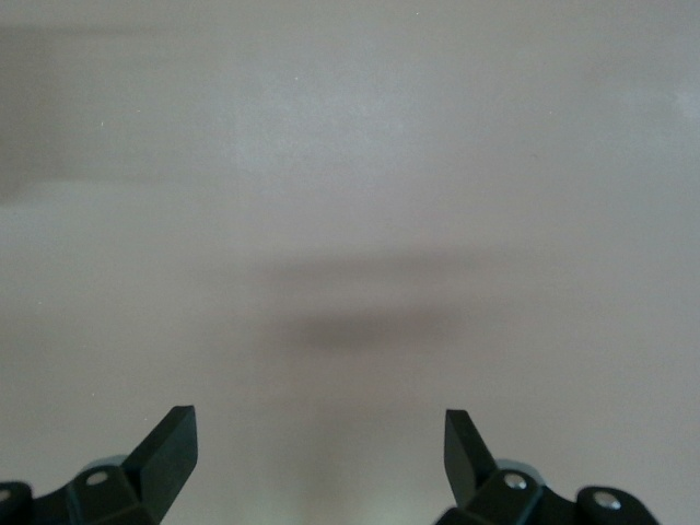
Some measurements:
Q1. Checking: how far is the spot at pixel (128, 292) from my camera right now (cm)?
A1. 54.6 cm

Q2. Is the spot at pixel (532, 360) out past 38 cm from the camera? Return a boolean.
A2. true

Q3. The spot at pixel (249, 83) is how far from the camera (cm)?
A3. 50.4 cm

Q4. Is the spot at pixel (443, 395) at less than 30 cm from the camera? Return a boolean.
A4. false

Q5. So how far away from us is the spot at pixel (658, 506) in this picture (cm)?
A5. 61.6 cm

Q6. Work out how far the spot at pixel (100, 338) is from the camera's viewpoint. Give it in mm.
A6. 556 mm

